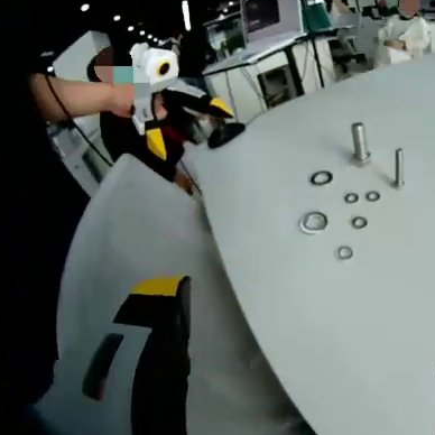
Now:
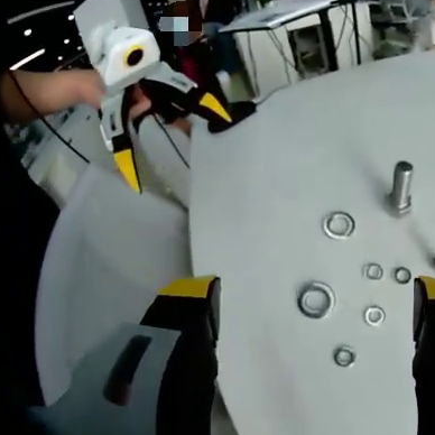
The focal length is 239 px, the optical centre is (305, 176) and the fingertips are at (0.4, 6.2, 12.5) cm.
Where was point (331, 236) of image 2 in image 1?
[316, 185]
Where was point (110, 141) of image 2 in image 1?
[143, 125]
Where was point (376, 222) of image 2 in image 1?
[347, 171]
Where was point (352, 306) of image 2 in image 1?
[341, 221]
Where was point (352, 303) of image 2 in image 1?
[340, 219]
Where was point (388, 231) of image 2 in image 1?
[357, 174]
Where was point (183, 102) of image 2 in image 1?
[196, 105]
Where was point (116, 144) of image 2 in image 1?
[147, 126]
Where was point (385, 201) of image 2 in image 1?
[352, 158]
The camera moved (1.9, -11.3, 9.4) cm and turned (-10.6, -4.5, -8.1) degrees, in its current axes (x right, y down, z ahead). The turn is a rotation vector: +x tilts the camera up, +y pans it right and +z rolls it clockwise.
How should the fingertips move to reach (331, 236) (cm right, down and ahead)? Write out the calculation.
Match in image 1: (316, 185)
Lens distortion: small
With the camera's turn undone = (316, 185) rotated by (10.6, 4.5, 8.1) degrees = (337, 143)
Parallax in y = 143 - 236 = -93 px
Pixels from centre = 143 - 176 = -33 px
Depth = (focal length × move down - pixels from centre × move ahead) / parallax = (239 × (-11.3) - (-33) × 9.4) / (-93) = (-2700.7 - (-310.2)) / (-93) = -2390.5 / (-93) = 25.7 cm
Right of the camera ≈ 2.9 cm
Down from the camera ≈ 6.6 cm
Offset = (right, down, depth) - fingertips = (2.9, 6.6, 25.7) - (0.4, 6.2, 12.5) = (2.5, 0.4, 13.2) cm
Would closing now pinch that exact spot? no
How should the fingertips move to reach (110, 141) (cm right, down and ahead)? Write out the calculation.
Match in image 1: (143, 125)
Lens distortion: too large to triangulate
Depth by eye ≈ 18.9 cm
Right of the camera ≈ -20.7 cm
Down from the camera ≈ -3.7 cm
Offset = (right, down, depth) - fingertips = (-20.7, -3.7, 18.9) - (0.4, 6.2, 12.5) = (-21.1, -9.9, 6.4) cm
Would closing now pinch that exact spot? no
